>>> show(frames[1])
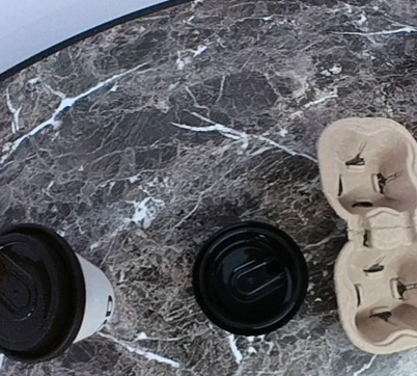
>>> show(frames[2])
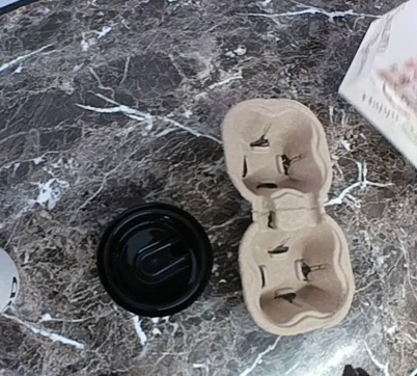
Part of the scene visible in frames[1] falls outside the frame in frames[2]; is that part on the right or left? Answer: left
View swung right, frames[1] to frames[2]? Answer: yes
